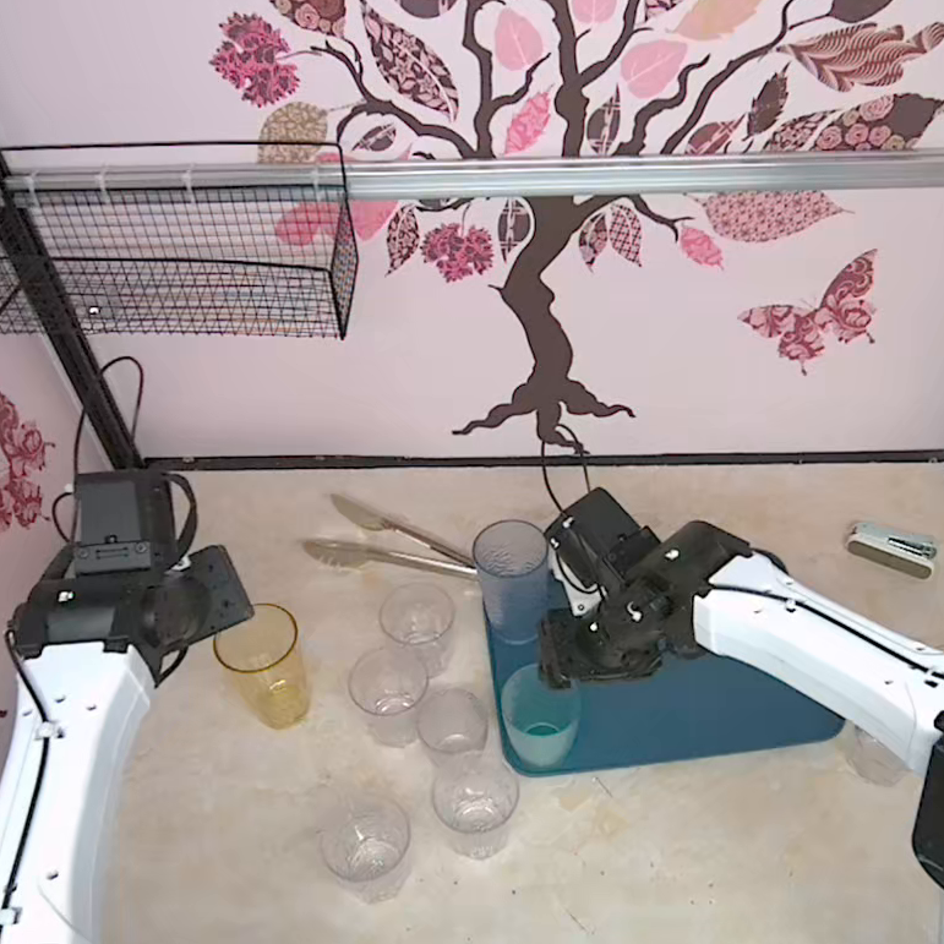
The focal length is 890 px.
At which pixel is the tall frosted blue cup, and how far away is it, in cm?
(512, 555), 101.2 cm
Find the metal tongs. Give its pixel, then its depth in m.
(400, 544), 1.137 m
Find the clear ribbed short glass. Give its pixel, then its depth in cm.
(365, 841), 88.6 cm
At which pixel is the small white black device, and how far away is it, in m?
(914, 555), 1.109 m
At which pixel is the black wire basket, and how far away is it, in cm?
(261, 263), 81.7 cm
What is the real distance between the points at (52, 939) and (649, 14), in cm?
87.4
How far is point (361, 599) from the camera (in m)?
1.100
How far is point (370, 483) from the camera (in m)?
1.216
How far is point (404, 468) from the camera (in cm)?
124.9
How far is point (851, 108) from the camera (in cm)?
91.3
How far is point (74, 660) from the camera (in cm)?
51.0
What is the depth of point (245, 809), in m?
0.921
